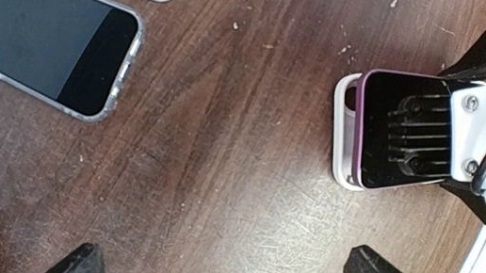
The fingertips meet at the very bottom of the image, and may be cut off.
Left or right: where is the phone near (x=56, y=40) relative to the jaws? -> left
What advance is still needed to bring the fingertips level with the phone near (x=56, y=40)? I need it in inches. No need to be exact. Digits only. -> 5
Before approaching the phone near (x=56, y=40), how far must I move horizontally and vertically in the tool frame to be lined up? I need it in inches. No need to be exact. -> left by 4, up by 2
